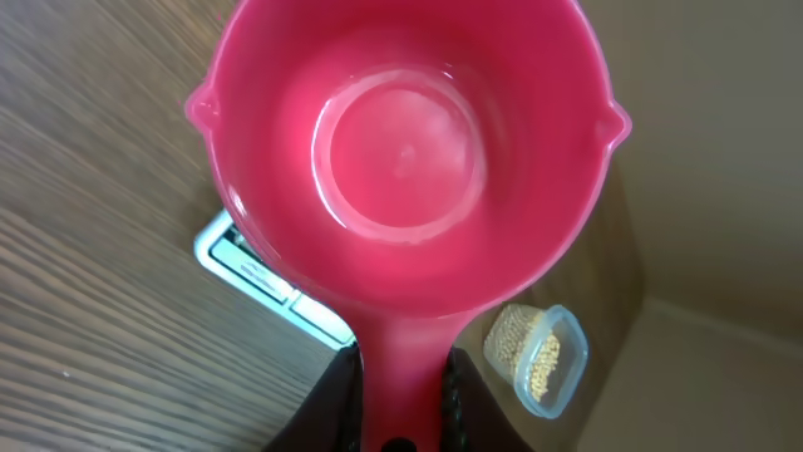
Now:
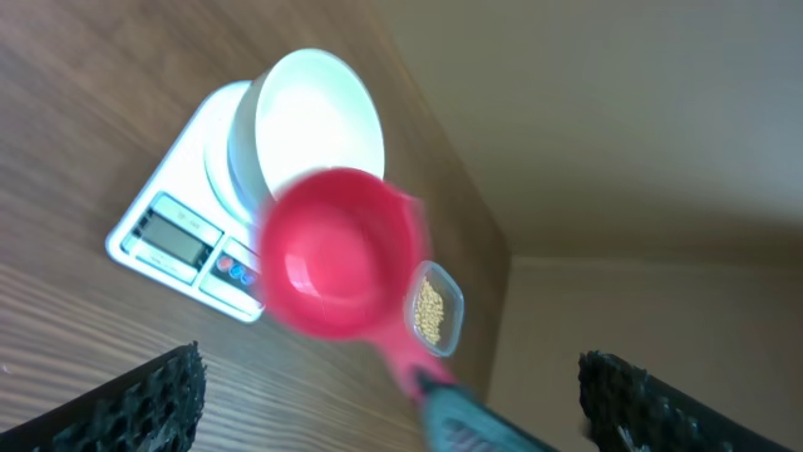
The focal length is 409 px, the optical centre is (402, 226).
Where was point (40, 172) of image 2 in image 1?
[135, 146]
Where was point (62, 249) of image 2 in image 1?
[145, 241]
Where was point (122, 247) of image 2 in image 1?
[211, 254]
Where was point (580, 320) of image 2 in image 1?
[722, 406]
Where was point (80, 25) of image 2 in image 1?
out of view
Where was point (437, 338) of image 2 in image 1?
[543, 393]
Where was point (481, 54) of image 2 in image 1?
[708, 53]
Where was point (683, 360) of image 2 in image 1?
out of view
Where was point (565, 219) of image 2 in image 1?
[742, 279]
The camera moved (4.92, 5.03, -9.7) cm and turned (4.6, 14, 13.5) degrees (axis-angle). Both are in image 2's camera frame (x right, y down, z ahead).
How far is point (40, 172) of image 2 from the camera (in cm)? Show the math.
Match in image 1: (135, 146)
Lens distortion: small
Without the rotation = (135, 146) rotated by (-4.6, -14, -13.5) degrees = (-46, 257)
Disparity in x = -46 - 40 = -86 px
Pixels from centre = -46 - 402 = -448 px
Depth = (focal length * move right - pixels from centre * move ahead) / disparity = (409 * 4.92 - (-448) * (-9.7)) / (-86) = (2012.28 - 4345.6) / (-86) = -2333.32 / (-86) = 27.1 cm
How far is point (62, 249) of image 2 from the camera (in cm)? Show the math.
Match in image 1: (145, 241)
Lens distortion: small
Without the rotation = (145, 241) rotated by (-4.6, -14, -13.5) degrees = (-9, 368)
Disparity in y = 368 - 249 = 119 px
Pixels from centre = 368 - 226 = 142 px
Depth = (focal length * move down - pixels from centre * move ahead) / disparity = (409 * 5.03 - 142 * (-9.7)) / 119 = (2057.27 - (-1377.4)) / 119 = 3434.67 / 119 = 28.9 cm
